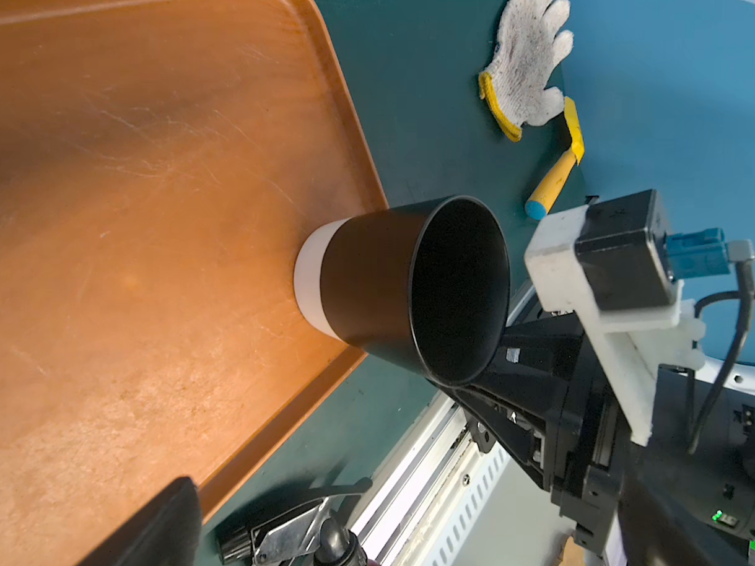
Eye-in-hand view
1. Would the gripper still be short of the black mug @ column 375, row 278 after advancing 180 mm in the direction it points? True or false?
false
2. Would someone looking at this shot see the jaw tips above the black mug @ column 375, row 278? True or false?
false
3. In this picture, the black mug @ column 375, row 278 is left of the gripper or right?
left
